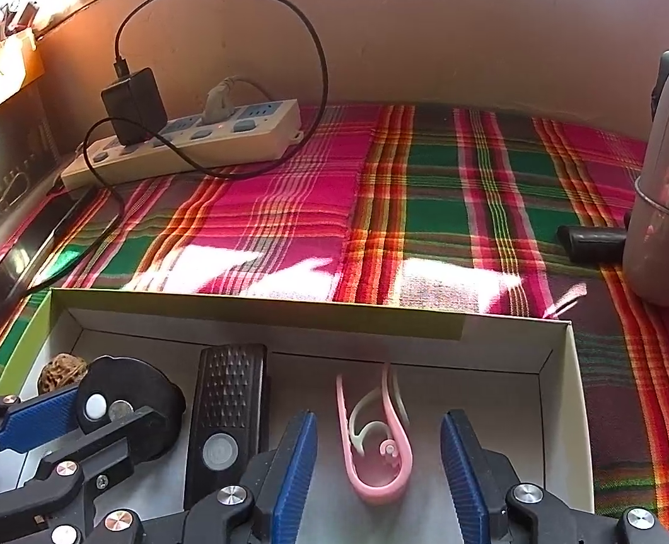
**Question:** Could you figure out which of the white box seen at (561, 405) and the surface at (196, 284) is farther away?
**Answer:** surface at (196, 284)

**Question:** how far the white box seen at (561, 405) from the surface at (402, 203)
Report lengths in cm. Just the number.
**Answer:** 15.6

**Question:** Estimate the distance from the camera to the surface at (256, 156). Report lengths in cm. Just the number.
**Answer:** 29.2

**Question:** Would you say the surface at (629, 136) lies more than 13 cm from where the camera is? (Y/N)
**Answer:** Y

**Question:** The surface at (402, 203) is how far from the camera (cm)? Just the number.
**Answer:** 23.4

